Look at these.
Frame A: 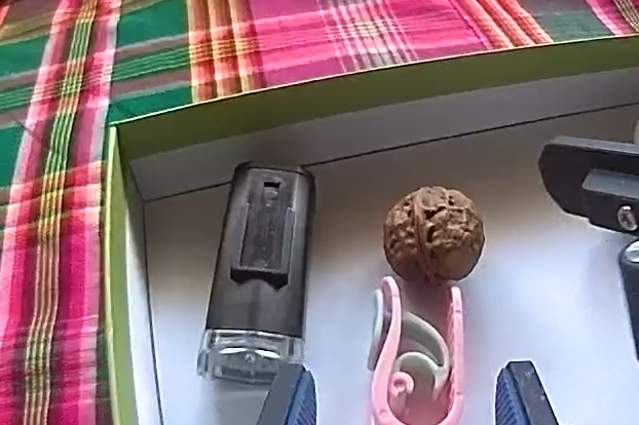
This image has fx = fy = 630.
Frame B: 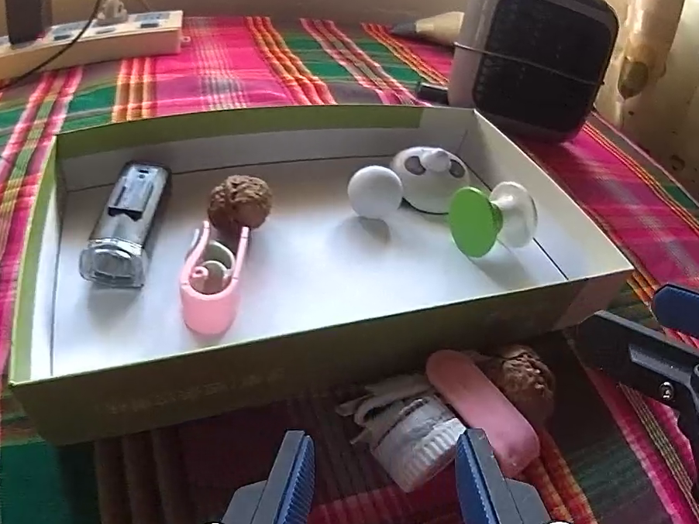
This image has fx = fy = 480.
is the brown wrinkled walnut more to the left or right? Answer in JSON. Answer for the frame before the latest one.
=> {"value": "right"}
